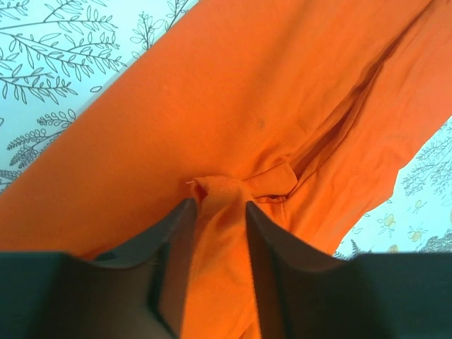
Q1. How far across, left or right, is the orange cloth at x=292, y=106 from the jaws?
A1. 4.7 cm to the right

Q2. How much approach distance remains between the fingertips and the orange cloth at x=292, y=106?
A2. approximately 6.4 cm

